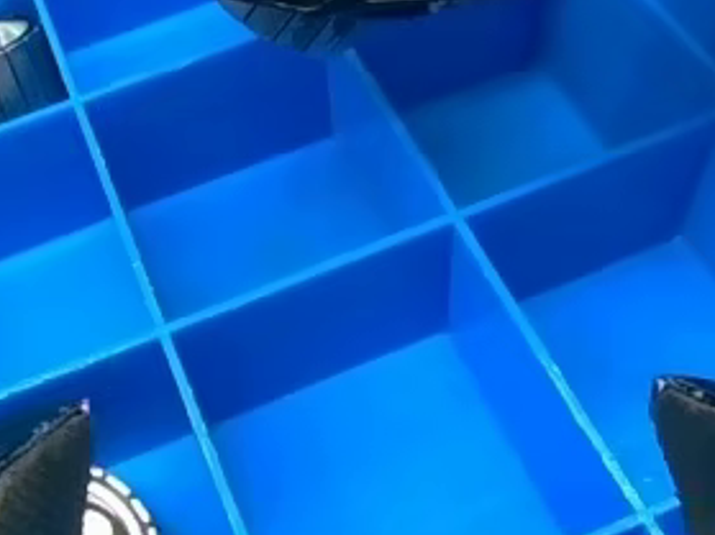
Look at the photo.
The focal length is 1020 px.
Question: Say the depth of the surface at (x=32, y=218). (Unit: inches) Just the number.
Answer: 7.9

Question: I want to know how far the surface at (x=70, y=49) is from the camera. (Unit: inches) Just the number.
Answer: 9.3

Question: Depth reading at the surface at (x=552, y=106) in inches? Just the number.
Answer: 8.6

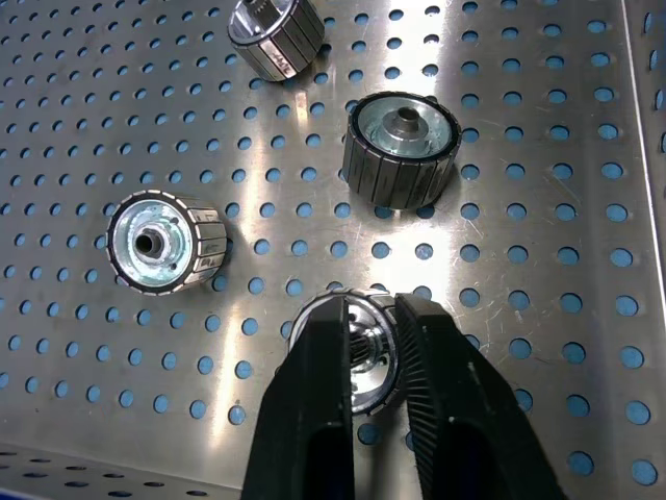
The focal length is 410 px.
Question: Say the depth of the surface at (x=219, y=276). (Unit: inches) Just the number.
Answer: 6.2

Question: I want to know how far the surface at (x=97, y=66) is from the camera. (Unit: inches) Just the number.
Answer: 8.1

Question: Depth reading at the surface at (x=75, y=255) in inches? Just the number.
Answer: 7.0

